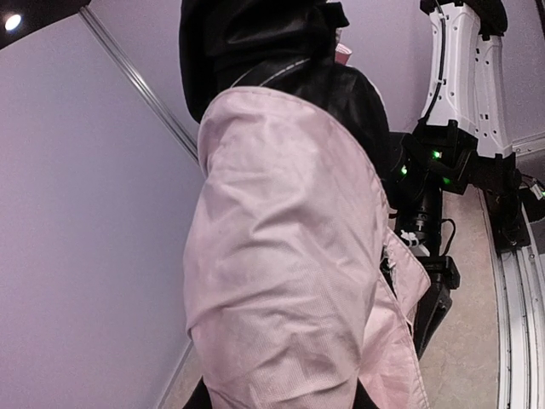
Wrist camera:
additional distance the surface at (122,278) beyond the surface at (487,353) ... 34 centimetres
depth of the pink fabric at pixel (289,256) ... 6 centimetres
